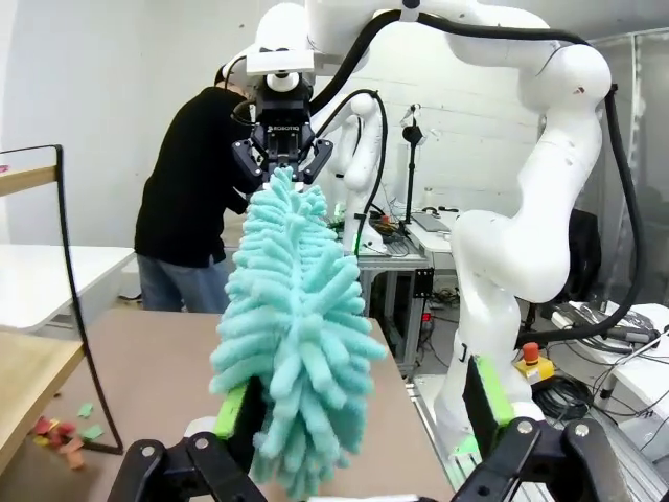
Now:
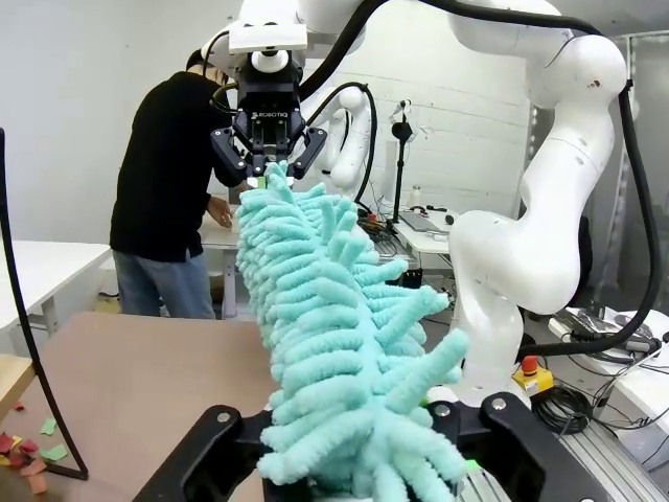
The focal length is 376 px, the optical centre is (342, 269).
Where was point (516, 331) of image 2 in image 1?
[514, 319]
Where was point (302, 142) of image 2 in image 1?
[312, 152]
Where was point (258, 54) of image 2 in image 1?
[272, 76]
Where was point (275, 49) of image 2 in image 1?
[286, 72]
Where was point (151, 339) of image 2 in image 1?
[178, 332]
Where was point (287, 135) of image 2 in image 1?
[298, 146]
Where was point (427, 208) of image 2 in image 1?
[438, 209]
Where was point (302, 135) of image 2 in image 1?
[312, 146]
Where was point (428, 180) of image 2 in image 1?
[439, 181]
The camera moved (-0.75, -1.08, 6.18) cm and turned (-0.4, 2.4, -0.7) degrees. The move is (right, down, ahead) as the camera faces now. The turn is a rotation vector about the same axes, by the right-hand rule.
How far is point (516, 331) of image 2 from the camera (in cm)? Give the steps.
Same point in image 1: (514, 319)
Lens distortion: too large to triangulate
Depth by eye ≈ 54.1 cm
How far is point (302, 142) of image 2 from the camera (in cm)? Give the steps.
Same point in image 1: (312, 152)
Lens distortion: small
Without the rotation = (312, 152) rotated by (0.4, -2.4, 0.7) degrees = (297, 148)
Shift in y = 148 - 142 = 6 px, too small to triangulate
Depth by eye ≈ 39.9 cm
